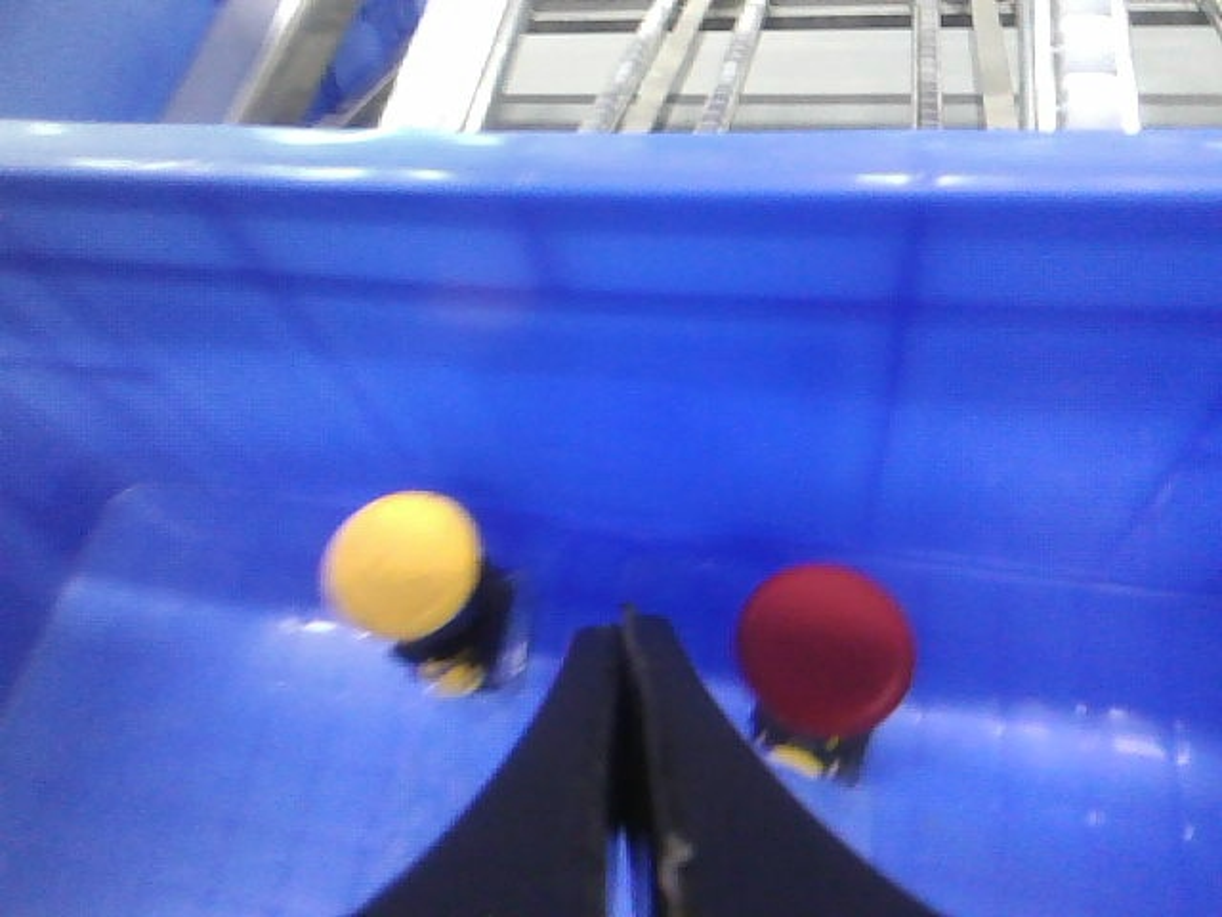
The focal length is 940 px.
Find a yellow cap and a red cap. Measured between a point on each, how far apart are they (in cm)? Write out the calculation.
Yellow cap: pixel (401, 562), depth ≈ 23.2 cm
Red cap: pixel (825, 639), depth ≈ 20.9 cm
Offset in the image plane ≈ 10.0 cm
Depth offset = 23.2 − 20.9 = 2.3 cm
Distance = √(offset in the image plane² + depth offset²) = √(10.0² + 2.3²) = 10.3 cm
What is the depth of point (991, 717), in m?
0.264
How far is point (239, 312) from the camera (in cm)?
22.8
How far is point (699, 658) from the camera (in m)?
0.285
